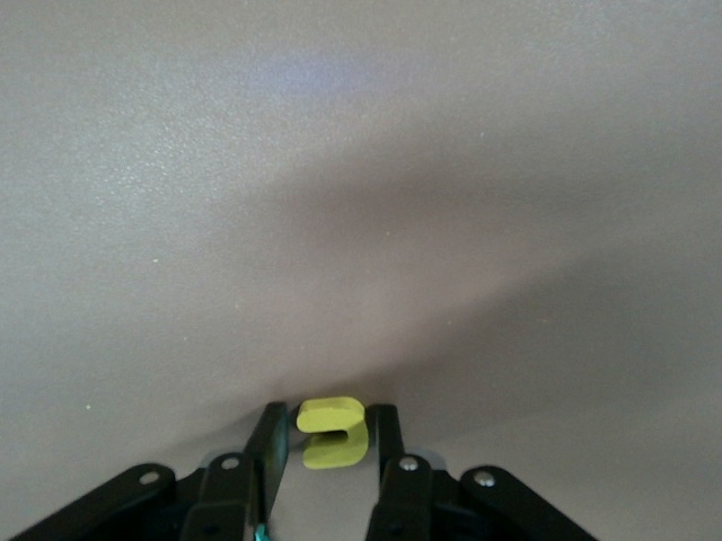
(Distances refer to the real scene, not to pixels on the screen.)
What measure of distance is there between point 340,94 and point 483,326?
0.090 m

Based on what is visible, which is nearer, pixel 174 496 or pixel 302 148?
pixel 174 496

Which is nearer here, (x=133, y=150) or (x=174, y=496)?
(x=174, y=496)

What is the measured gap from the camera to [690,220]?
143 millimetres

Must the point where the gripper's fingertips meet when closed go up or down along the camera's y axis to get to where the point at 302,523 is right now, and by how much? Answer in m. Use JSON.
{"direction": "down", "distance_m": 0.037}

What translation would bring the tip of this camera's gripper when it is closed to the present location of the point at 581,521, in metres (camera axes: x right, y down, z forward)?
(0.096, 0.037, 0.005)

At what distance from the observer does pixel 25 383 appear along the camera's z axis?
0.154 meters

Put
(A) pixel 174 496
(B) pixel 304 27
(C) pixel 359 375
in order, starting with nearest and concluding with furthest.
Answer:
(A) pixel 174 496
(B) pixel 304 27
(C) pixel 359 375

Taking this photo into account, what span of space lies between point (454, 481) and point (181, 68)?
14.4 centimetres

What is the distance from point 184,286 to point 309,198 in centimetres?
5.2

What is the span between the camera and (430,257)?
0.145 meters

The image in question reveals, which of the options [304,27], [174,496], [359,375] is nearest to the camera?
[174,496]

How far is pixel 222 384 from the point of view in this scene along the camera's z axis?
15.5 centimetres

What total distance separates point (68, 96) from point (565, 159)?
15.7 centimetres

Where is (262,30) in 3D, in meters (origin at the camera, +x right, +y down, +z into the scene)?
(-0.031, -0.073, 0.130)

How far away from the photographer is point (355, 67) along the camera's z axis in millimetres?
133

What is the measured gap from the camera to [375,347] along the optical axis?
0.152 meters

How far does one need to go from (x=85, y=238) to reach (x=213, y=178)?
48 millimetres

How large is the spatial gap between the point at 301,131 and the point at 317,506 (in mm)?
137

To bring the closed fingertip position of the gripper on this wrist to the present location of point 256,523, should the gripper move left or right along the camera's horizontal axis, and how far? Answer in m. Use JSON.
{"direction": "left", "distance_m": 0.019}

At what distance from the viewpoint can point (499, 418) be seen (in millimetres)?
158

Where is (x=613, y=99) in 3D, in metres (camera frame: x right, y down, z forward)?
(0.078, -0.054, 0.135)

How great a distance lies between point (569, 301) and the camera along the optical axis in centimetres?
14.9

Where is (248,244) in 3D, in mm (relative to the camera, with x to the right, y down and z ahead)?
(-38, -9, 144)

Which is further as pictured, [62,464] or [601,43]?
[62,464]

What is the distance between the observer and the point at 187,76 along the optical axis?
0.133m

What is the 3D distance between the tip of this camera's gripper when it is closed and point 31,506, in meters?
0.119
